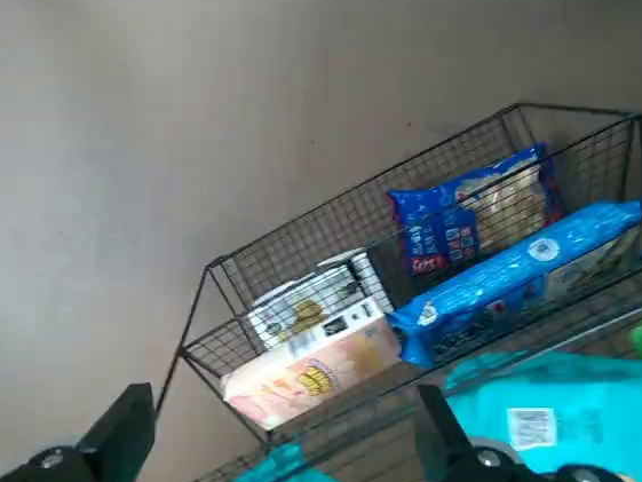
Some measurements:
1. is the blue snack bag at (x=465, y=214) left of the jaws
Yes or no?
No.
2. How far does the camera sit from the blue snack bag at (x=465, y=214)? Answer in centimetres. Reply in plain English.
Along the camera's viewing axis, the blue snack bag at (x=465, y=214) is 49.3 centimetres out.
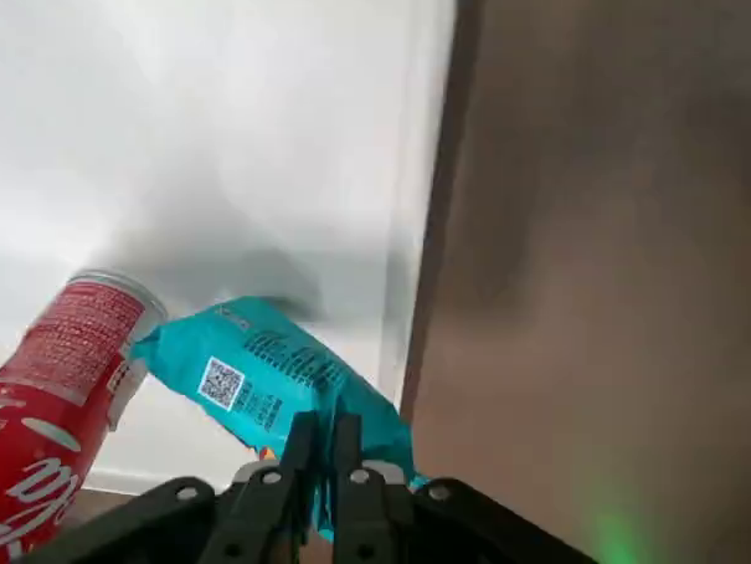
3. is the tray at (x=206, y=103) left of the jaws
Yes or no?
Yes.
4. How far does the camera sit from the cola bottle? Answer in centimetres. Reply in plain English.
Along the camera's viewing axis, the cola bottle is 17.8 centimetres out.
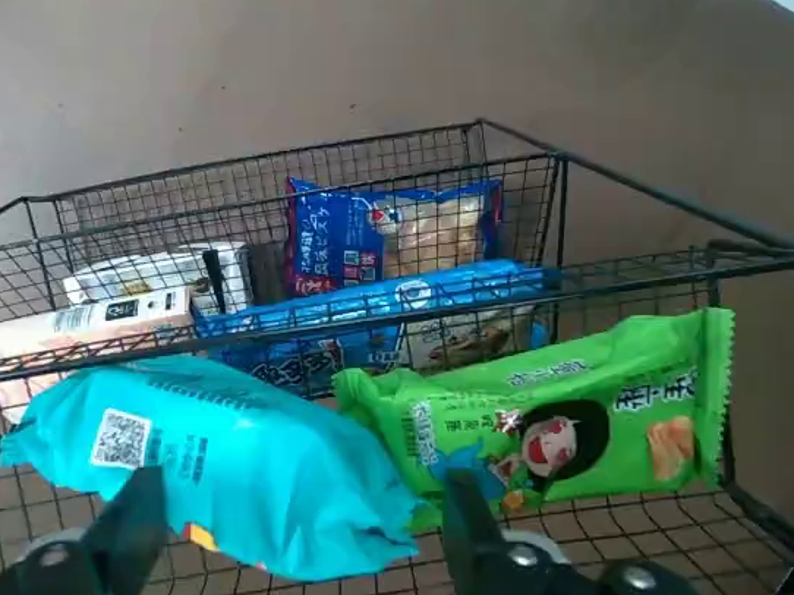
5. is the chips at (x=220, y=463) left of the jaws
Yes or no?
Yes.
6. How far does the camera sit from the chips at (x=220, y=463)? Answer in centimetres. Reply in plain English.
Along the camera's viewing axis, the chips at (x=220, y=463) are 15.0 centimetres out.
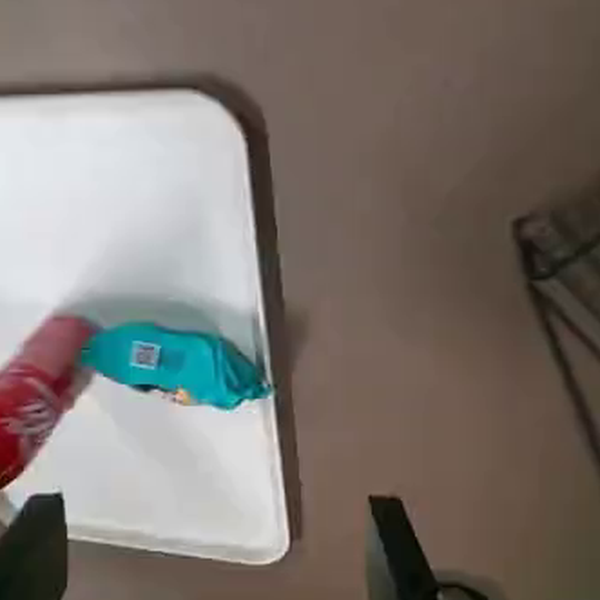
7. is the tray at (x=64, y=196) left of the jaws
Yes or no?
Yes.
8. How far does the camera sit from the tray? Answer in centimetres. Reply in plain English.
Along the camera's viewing axis, the tray is 44.7 centimetres out.
